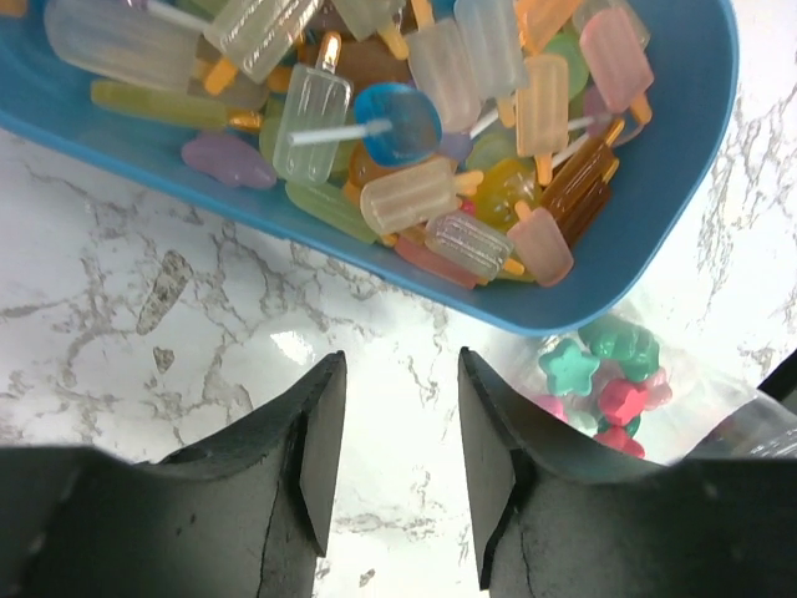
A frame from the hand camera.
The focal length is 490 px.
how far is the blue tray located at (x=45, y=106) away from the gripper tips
4.1 in
